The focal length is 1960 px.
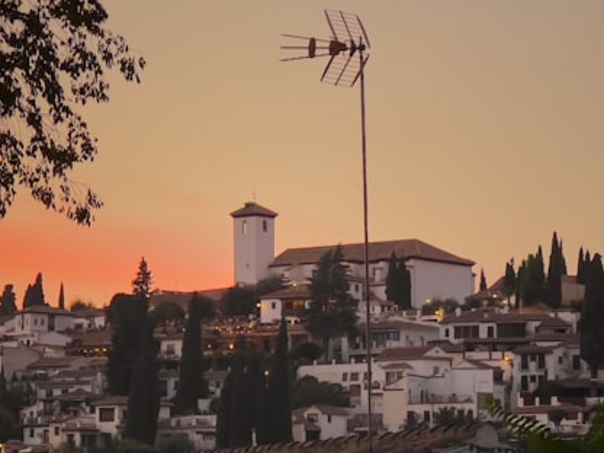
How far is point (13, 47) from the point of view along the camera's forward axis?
1140 centimetres

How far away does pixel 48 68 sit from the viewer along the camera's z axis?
1152 centimetres

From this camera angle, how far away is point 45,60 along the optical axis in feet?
37.7

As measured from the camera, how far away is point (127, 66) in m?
11.8

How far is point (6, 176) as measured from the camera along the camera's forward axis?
1168 cm

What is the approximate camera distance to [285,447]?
18844mm

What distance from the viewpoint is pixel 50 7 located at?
11556 mm

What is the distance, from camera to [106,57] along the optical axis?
11.7 meters

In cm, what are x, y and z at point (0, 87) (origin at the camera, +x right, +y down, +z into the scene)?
(-173, -80, 1122)

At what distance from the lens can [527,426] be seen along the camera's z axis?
10.1m

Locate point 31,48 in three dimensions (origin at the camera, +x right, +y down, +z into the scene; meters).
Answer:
(-1.59, -1.04, 11.46)
